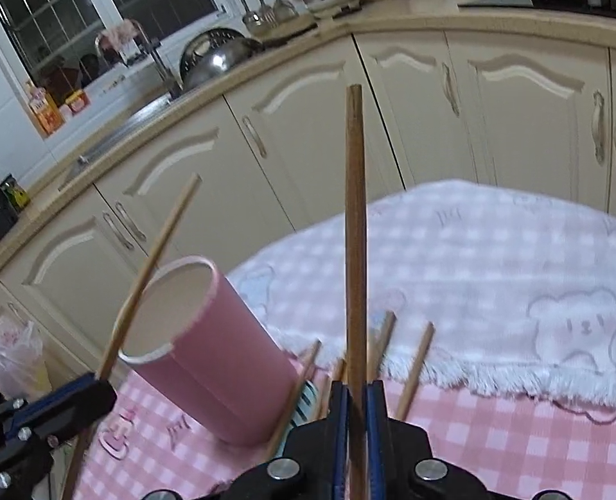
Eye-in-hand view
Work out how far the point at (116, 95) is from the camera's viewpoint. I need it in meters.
roughly 1.39 metres

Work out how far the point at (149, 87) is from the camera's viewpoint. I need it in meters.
roughly 1.41 metres

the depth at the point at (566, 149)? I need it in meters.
roughly 0.64 metres

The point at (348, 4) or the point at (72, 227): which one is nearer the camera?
the point at (72, 227)

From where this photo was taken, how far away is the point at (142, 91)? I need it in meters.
roughly 1.41 metres

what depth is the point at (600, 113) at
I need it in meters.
roughly 0.52 metres

